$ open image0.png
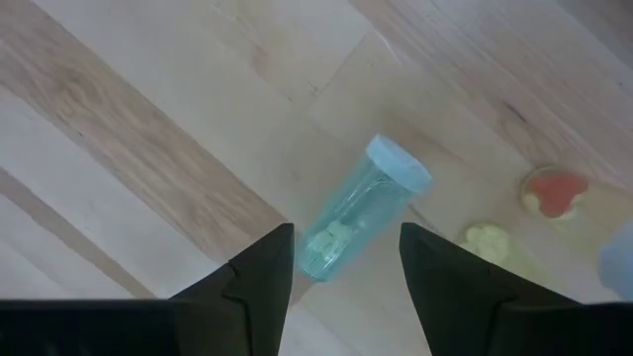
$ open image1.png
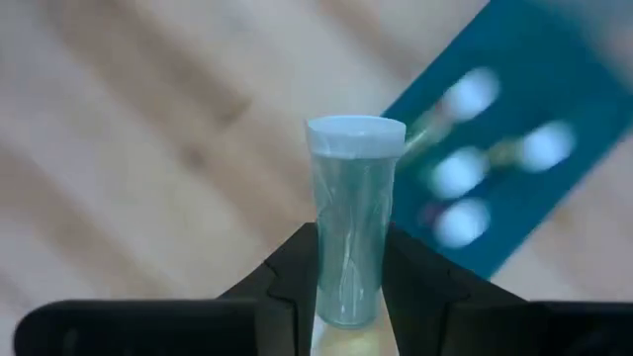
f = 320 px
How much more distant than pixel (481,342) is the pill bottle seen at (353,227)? 4.6 centimetres
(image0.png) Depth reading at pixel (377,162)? 13.2 centimetres
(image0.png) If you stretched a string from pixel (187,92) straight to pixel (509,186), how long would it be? 14.4 centimetres
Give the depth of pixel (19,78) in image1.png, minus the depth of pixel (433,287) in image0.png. 19.3 centimetres
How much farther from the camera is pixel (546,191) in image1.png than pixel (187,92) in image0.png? 7.0 centimetres
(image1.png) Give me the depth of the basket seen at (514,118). 26.6 centimetres
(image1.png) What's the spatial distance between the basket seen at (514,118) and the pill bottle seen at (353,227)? 23.9 centimetres
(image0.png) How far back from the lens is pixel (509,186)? 12.9 centimetres
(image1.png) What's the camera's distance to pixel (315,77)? 27.5 centimetres
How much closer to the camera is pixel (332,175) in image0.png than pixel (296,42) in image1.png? 13.2 centimetres
